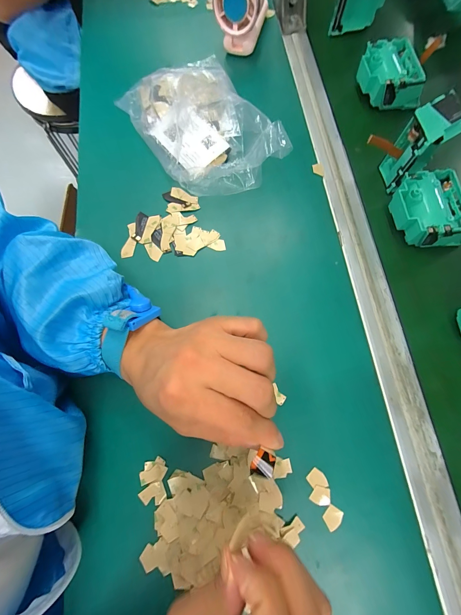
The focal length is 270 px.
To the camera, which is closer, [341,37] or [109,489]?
[109,489]

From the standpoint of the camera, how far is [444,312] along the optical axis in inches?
11.46

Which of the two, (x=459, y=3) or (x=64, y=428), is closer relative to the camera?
(x=64, y=428)

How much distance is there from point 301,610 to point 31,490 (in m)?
0.173

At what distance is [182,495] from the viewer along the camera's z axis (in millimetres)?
239

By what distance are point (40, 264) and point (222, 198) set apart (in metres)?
0.201

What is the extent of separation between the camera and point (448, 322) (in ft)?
0.947

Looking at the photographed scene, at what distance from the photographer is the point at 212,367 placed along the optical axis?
0.158m

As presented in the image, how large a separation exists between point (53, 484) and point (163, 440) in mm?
88

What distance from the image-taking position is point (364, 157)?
0.348 m

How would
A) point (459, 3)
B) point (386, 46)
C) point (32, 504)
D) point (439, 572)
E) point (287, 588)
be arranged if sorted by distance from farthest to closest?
point (459, 3)
point (386, 46)
point (439, 572)
point (32, 504)
point (287, 588)

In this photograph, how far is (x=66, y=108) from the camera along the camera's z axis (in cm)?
67.0

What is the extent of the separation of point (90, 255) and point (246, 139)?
223 millimetres

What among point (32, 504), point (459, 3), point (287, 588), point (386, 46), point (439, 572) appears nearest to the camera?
point (287, 588)

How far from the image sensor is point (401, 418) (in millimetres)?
253

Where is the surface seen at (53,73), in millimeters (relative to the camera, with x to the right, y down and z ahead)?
(-373, -493, 564)

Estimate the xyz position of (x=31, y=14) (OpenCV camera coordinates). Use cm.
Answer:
(-36.9, -54.3, 49.4)

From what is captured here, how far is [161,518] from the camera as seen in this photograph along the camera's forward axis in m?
0.234

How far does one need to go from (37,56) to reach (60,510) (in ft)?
2.617

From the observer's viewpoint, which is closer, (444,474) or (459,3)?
(444,474)

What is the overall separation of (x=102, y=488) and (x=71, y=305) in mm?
169

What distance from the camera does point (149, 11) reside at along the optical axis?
0.429 meters

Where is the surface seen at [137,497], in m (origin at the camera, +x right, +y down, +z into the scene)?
(-0.083, 0.168, 0.241)
